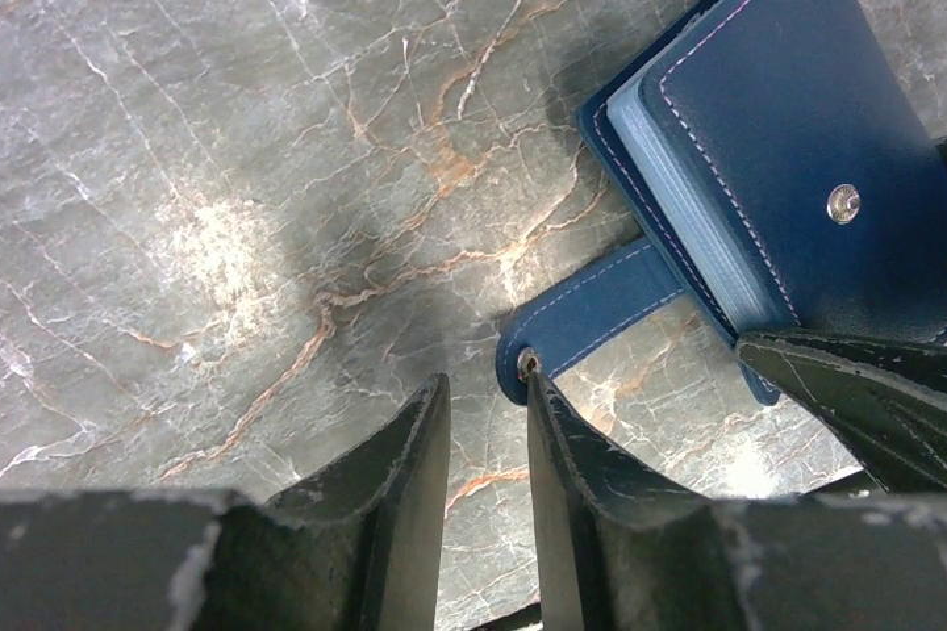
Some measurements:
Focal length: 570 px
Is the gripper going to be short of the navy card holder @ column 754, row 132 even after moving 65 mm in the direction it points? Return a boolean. false
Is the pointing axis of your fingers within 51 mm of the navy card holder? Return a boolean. false
